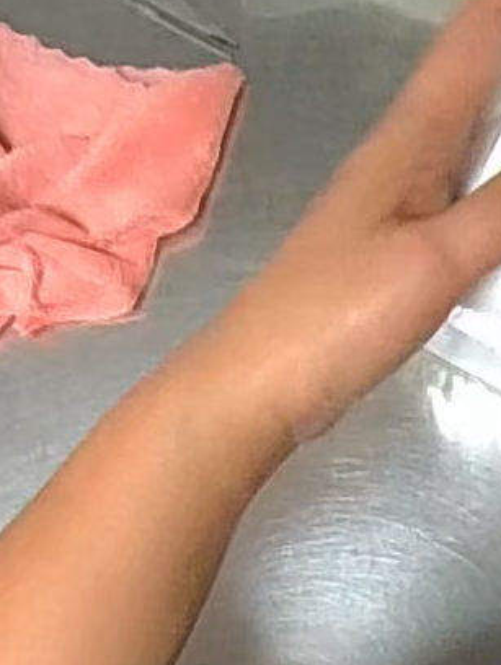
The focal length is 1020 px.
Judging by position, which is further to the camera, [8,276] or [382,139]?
[8,276]

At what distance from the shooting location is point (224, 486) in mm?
281

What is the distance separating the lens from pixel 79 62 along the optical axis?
50.0 cm

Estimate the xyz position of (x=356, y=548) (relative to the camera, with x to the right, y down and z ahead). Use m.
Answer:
(0.045, 0.092, 0.422)

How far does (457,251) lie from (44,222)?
0.24 m

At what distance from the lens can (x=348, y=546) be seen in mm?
422

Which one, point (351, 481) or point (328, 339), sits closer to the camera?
point (328, 339)

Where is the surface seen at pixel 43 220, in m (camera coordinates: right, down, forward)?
(-0.085, -0.045, 0.451)

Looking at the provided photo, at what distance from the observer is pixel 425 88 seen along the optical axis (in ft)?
0.95

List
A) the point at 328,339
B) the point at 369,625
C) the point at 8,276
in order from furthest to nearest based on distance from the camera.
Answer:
the point at 8,276 → the point at 369,625 → the point at 328,339

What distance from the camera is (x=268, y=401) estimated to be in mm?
270

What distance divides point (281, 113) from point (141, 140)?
0.07 m

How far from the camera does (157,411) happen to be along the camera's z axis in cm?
27.7

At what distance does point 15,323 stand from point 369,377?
0.801 ft

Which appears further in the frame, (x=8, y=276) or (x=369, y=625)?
(x=8, y=276)

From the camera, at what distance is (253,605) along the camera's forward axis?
1.362 feet

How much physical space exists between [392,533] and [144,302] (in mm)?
151

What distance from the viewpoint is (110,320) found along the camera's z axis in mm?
464

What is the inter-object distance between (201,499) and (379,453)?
6.45 inches

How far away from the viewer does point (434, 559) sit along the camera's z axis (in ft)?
1.37

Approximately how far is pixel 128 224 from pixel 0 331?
7.4 centimetres

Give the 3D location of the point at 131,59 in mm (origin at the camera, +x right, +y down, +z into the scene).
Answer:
(-53, -123, 500)

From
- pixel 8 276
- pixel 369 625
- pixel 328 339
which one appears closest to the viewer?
pixel 328 339
